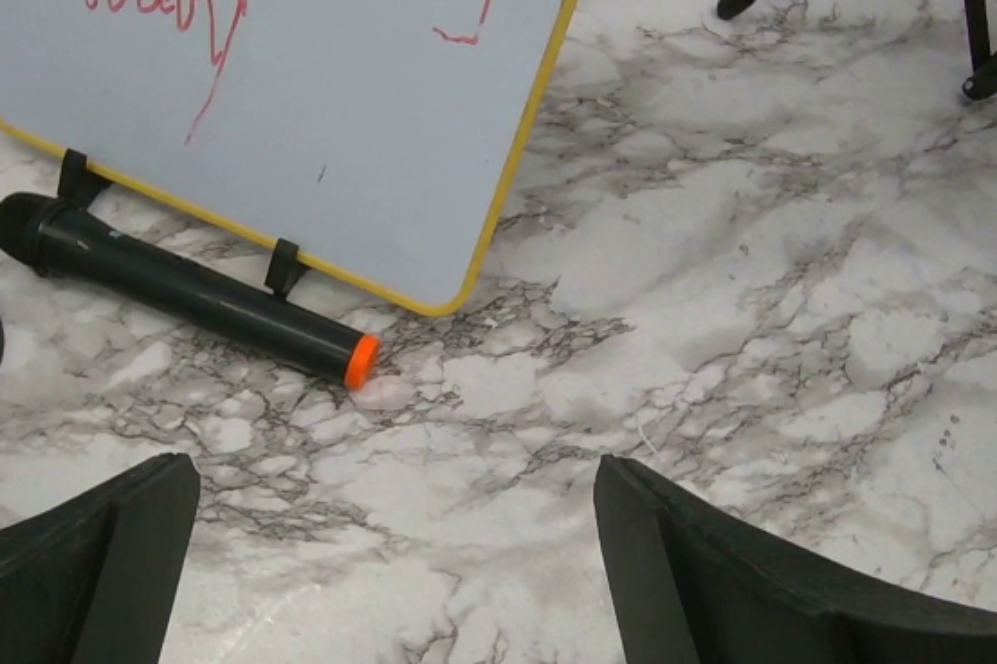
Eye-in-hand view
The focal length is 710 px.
To slide the black microphone toward the centre of the photo, which side of it should you push on, left or right? Answer in JSON. -> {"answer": "left"}
With sorted(objs, key=lambda o: o.x), would the black microphone appear before or after a detection at the image's centre column? Answer in JSON. -> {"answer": "before"}
